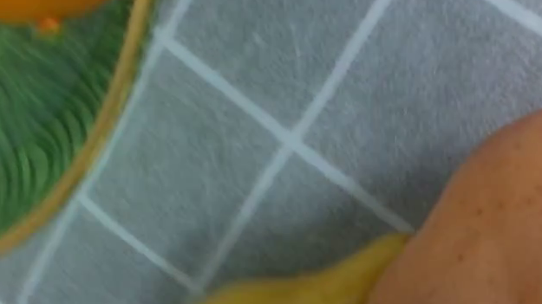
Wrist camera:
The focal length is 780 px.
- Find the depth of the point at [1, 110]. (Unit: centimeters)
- 20.8cm, roughly.
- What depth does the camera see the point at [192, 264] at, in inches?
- Around 7.7in.
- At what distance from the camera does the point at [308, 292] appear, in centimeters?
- 16.2cm or so.
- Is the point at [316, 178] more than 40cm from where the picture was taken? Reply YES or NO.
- NO
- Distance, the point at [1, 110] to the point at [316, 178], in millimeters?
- Roughly 89mm.
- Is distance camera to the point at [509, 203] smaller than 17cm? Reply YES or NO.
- YES
